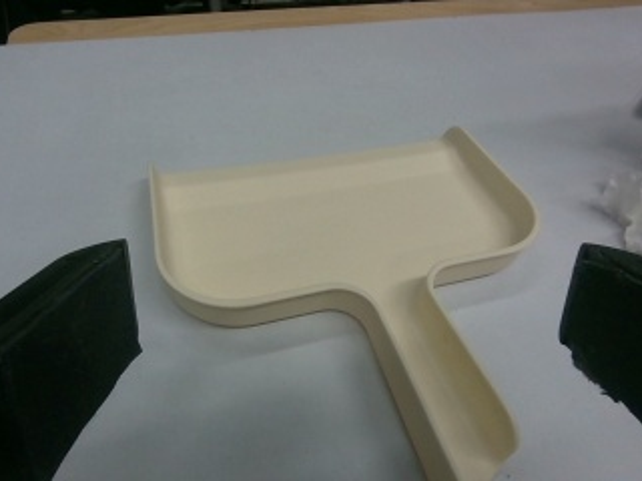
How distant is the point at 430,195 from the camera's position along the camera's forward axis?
0.236m

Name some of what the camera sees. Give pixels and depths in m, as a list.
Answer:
- cream plastic dustpan (334, 227): 0.214 m

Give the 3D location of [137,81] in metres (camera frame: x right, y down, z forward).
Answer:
(-0.128, -0.111, 0.298)

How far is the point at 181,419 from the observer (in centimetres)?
14.8

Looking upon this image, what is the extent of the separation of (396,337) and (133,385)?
101 mm

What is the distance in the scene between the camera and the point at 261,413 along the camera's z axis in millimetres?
152

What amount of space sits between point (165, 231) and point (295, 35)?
0.808 feet

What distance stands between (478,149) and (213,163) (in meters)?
0.148

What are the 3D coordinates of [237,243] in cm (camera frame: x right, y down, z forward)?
(-3.9, 0.1, 20.2)

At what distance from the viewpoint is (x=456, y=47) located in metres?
0.375

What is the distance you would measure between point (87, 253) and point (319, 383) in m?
0.106

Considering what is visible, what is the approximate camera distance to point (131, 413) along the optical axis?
14.8cm

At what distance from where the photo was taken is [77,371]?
0.223 feet

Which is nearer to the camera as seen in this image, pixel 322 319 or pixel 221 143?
pixel 322 319

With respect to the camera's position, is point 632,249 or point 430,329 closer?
point 430,329

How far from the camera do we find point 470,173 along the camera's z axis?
24.5 cm

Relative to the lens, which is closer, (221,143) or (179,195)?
(179,195)

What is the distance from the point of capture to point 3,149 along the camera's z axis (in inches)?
9.38
